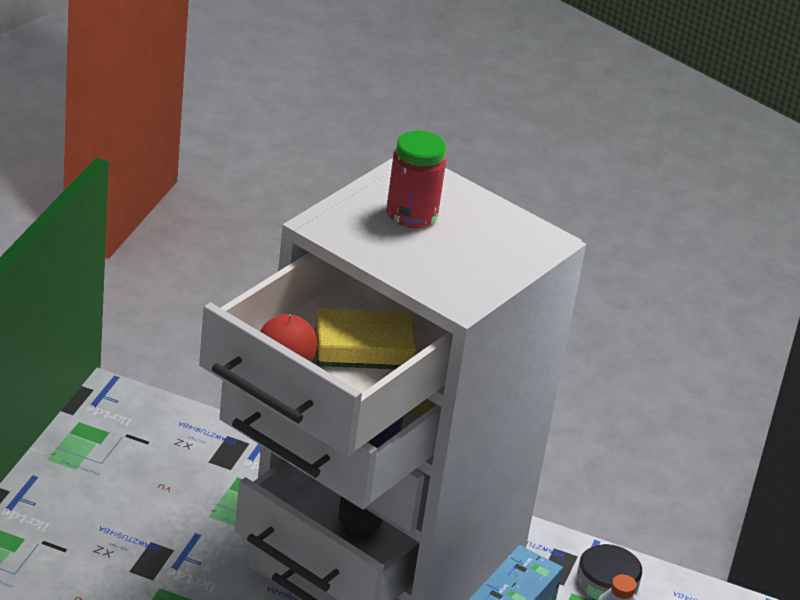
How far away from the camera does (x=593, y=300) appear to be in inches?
199.75

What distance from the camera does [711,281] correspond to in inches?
204.08

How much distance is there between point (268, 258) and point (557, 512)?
0.980 m

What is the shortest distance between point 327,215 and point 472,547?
0.472 m

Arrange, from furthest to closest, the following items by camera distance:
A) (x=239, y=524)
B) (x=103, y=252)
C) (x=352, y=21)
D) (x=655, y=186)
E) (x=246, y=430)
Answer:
(x=352, y=21)
(x=655, y=186)
(x=103, y=252)
(x=239, y=524)
(x=246, y=430)

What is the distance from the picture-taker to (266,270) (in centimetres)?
502.7

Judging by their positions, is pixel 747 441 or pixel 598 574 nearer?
pixel 598 574

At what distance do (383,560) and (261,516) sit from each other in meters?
0.165

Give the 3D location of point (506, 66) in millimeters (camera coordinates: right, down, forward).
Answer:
(275, -604, 5847)

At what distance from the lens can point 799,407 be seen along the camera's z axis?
159.00 inches

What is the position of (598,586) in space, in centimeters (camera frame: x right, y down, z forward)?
(26.1, 37.7, 297.2)

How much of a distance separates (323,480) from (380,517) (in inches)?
7.00

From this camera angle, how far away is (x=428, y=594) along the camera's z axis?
277.8cm

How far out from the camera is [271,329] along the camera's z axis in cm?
255.6

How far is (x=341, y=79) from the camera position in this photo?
5.706 metres

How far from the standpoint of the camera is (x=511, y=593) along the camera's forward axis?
2660 millimetres

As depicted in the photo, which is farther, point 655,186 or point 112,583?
point 655,186
